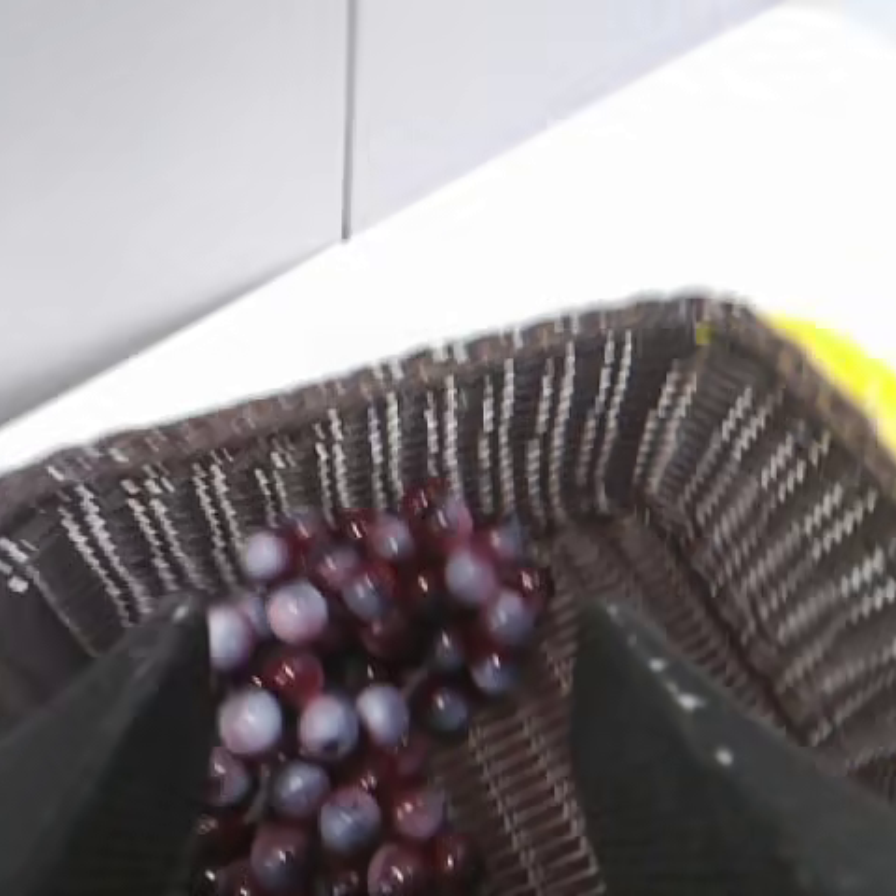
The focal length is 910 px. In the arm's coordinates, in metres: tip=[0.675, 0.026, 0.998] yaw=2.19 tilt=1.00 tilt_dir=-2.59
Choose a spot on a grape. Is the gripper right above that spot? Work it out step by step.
Grape: at (368, 691)
Where the gripper would land: below the picture
Gap right in the picture ≈ 0.019 m
Gap up in the picture ≈ 0.078 m
Picture right, in the arm's axes = (cos(yaw), sin(yaw)) = (cos(2.19), sin(2.19)) = (-0.580, 0.814)
Picture up, in the arm's axes = (-sin(yaw), cos(yaw)) = (-0.814, -0.580)
Move = gap right × picture right + gap up × picture up = 0.019 × (-0.580, 0.814) + 0.078 × (-0.814, -0.580) = (-0.075, -0.030) m
Goal = tip + move = (0.675, 0.026) + (-0.075, -0.030) = (0.600, -0.004) m
Length of the move = √((-0.075)² + (-0.030)²) = 0.081 m
Lined up (within 0.02 m)? 0.081 ≥ 0.02, so no
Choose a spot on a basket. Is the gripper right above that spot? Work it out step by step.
Basket: at (557, 411)
Where the gripper would land: below the picture
Gap right in the picture ≈ 0.088 m
Gap up in the picture ≈ 0.177 m
Picture right, in the arm's axes = (cos(yaw), sin(yaw)) = (cos(2.19), sin(2.19)) = (-0.580, 0.814)
Picture up, in the arm's axes = (-sin(yaw), cos(yaw)) = (-0.814, -0.580)
Move = gap right × picture right + gap up × picture up = 0.088 × (-0.580, 0.814) + 0.177 × (-0.814, -0.580) = (-0.195, -0.031) m
Goal = tip + move = (0.675, 0.026) + (-0.195, -0.031) = (0.480, -0.005) m
Length of the move = √((-0.195)² + (-0.031)²) = 0.197 m
Lined up (within 0.02 m)? 0.197 ≥ 0.02, so no
